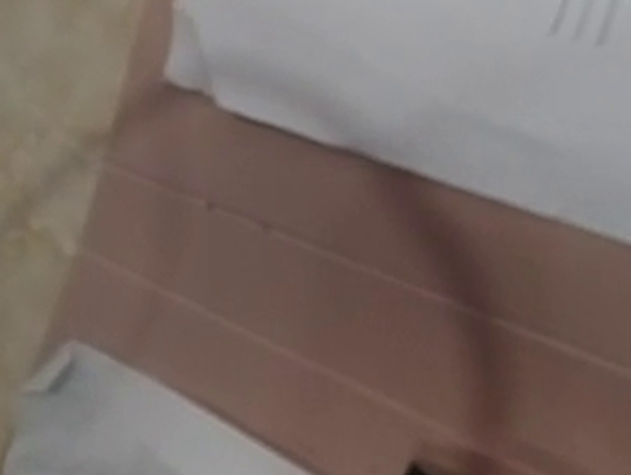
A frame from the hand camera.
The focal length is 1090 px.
Prompt: How do the point at x=90, y=120 and the point at x=371, y=364 compare, which is closer to the camera?
A) the point at x=371, y=364 B) the point at x=90, y=120
Response: A

Prompt: Is the camera more than 40 centimeters away from the open folder at x=328, y=281?
A) Yes B) No
Response: B

Prompt: What distance is the point at x=341, y=416 from the camera at?
A) 54.3 centimeters B) 32.7 centimeters C) 90.2 centimeters D) 19.7 centimeters
Response: D

Prompt: Which object, the point at x=52, y=392 or the point at x=326, y=330, has more distance to the camera?
A) the point at x=326, y=330 B) the point at x=52, y=392
Response: B

Prompt: From where this photo was taken, how far away is the point at x=247, y=388?
A) 8.8 centimeters B) 21.3 centimeters C) 13.7 centimeters D) 5.7 centimeters
Response: B

Prompt: what is distance between the point at x=90, y=120 and the open folder at x=328, y=281
A) 5.9 centimeters B) 8.7 centimeters
Response: B

